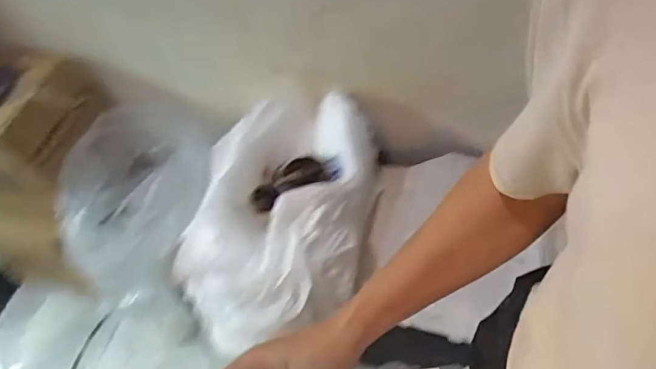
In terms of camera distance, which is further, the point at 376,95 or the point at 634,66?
the point at 376,95

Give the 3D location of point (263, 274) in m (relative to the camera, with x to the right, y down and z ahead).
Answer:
(-0.106, 0.153, 0.847)

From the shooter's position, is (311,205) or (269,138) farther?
(269,138)

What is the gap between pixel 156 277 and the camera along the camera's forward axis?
1.14m

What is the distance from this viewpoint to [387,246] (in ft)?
3.76

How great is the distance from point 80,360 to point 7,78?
793 millimetres

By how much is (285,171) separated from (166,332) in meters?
0.68

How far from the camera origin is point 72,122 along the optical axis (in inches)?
46.19

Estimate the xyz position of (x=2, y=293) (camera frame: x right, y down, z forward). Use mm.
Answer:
(-993, 334, 1625)

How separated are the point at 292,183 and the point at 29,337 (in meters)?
1.03

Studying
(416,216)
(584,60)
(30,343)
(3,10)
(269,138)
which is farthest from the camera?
(30,343)

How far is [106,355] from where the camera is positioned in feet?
4.36

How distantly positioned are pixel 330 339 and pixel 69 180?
1.13 m

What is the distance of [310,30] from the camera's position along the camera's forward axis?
1.06 meters

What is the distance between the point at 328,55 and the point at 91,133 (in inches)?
23.81

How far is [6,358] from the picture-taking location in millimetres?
1462

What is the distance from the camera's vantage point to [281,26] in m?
1.08

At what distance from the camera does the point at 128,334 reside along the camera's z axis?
1.37 metres

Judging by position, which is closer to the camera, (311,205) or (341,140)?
(311,205)

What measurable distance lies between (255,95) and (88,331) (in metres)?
0.91

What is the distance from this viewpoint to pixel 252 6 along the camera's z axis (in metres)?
1.04

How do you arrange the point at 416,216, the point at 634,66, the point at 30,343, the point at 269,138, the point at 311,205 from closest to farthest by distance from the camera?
the point at 634,66, the point at 311,205, the point at 269,138, the point at 416,216, the point at 30,343

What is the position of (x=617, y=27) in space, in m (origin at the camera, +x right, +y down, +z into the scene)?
(0.128, -0.069, 0.198)
